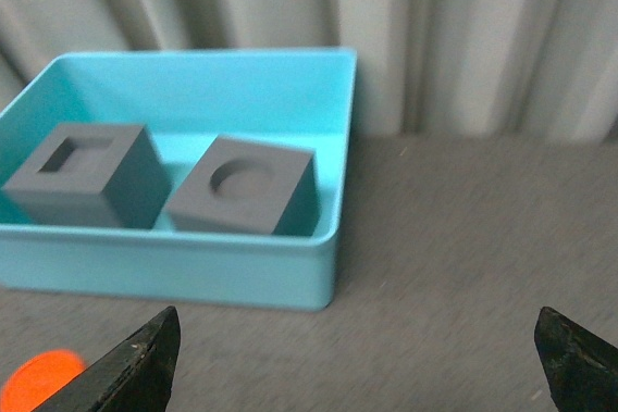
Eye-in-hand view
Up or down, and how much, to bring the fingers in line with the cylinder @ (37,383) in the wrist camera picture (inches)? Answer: down 5.1
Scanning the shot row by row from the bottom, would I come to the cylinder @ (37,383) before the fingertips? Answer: yes
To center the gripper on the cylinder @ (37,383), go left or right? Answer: left
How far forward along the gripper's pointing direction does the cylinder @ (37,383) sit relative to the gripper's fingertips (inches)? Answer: 3.4
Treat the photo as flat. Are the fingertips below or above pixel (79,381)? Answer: above
